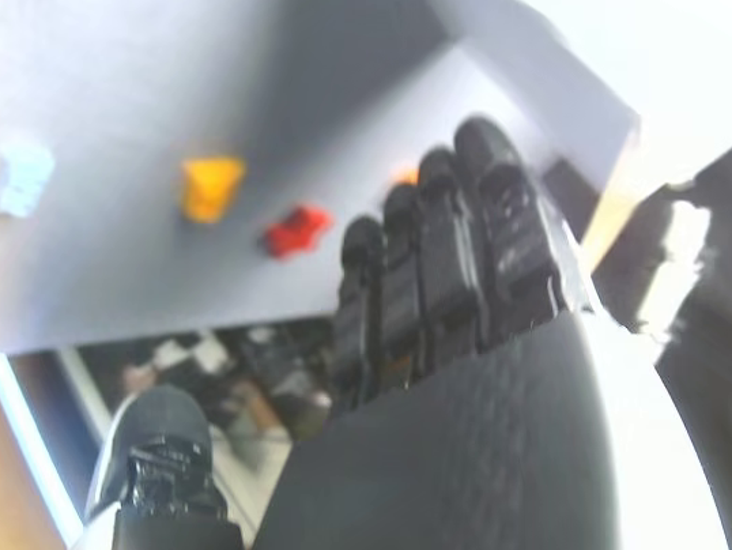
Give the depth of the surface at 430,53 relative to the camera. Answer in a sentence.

Seen from the camera, the surface at 430,53 lies at a depth of 32.1 centimeters.

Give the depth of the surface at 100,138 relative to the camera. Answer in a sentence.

Seen from the camera, the surface at 100,138 lies at a depth of 22.5 centimeters.

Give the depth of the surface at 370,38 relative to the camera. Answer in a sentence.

Seen from the camera, the surface at 370,38 lies at a depth of 27.7 centimeters.

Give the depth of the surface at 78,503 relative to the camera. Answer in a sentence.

Seen from the camera, the surface at 78,503 lies at a depth of 48.3 centimeters.

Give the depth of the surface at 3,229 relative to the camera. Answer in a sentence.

Seen from the camera, the surface at 3,229 lies at a depth of 23.3 centimeters.

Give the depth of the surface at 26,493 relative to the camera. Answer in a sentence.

Seen from the camera, the surface at 26,493 lies at a depth of 45.5 centimeters.

